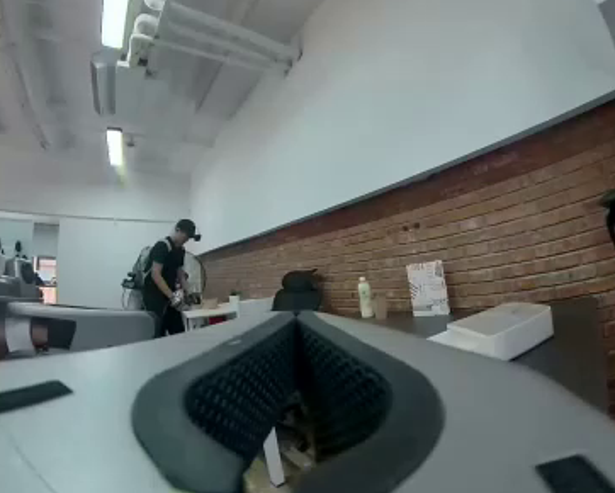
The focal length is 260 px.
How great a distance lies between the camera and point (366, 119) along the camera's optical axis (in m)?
1.355

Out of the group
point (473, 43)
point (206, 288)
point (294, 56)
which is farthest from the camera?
point (206, 288)

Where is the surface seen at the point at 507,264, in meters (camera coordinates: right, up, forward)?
(0.862, -0.114, 0.984)

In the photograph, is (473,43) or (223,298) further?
(223,298)

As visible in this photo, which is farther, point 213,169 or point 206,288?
point 206,288

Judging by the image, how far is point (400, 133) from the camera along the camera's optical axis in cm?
119.2

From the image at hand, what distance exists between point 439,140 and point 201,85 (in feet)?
9.367

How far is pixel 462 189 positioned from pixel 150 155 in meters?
5.211

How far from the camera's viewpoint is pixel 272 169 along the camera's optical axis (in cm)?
226.3

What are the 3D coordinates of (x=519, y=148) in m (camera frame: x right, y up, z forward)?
(0.913, 0.370, 0.868)

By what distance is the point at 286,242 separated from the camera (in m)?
2.410

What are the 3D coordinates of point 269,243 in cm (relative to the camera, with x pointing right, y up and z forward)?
(-39.6, 2.1, 268.4)

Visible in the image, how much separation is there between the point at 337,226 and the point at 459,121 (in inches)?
42.67

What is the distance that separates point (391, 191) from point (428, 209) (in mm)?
262

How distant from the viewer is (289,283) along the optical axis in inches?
80.51

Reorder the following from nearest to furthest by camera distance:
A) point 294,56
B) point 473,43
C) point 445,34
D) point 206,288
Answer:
point 473,43
point 445,34
point 294,56
point 206,288

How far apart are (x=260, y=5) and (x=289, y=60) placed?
54.9 centimetres

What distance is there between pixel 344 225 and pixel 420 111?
3.012ft

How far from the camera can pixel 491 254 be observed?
1.036m

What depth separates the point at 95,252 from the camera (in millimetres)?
4140

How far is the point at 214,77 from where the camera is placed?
93.00 inches

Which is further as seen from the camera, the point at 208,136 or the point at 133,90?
the point at 208,136

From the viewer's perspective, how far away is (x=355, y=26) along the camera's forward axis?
130.8 centimetres
